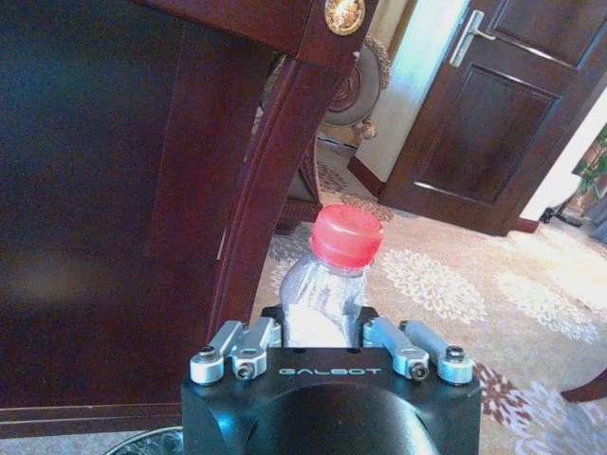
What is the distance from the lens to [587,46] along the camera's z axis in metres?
1.650

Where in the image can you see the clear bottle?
(322,285)

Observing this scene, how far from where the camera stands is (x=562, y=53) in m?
1.659

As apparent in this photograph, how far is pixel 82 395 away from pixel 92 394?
15 mm

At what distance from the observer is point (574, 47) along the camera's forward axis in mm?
1654

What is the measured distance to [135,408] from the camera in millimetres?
646

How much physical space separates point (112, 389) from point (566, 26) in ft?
7.004

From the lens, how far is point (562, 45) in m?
1.645

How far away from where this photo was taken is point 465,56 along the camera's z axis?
1.610 meters

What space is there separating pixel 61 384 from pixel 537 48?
2076mm

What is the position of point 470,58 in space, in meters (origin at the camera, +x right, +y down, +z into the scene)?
(0.749, -0.752, 1.611)

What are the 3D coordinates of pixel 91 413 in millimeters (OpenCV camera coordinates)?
(-349, 309, 618)

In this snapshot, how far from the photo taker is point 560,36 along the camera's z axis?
163.2 centimetres

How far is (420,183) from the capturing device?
6.284 ft
